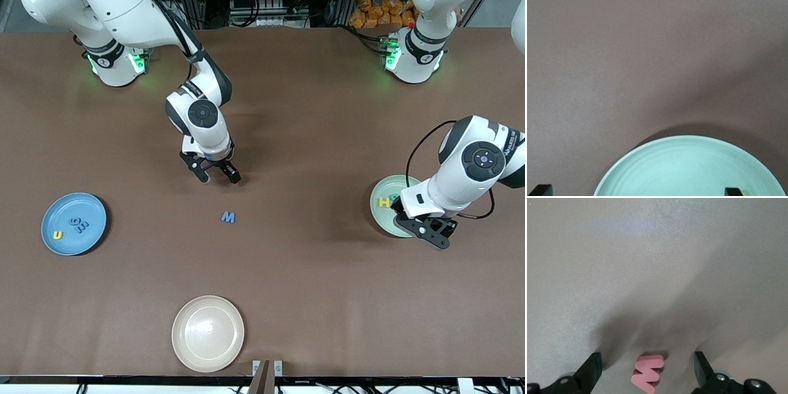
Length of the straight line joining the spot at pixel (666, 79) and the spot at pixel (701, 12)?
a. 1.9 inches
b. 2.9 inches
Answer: b. 2.9 inches
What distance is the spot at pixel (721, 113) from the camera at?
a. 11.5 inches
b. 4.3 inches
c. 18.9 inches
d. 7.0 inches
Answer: a. 11.5 inches
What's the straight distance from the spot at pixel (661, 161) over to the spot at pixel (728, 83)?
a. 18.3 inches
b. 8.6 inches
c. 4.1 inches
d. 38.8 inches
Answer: c. 4.1 inches
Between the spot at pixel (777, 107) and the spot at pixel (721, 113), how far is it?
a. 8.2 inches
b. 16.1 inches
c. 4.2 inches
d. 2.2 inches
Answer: d. 2.2 inches
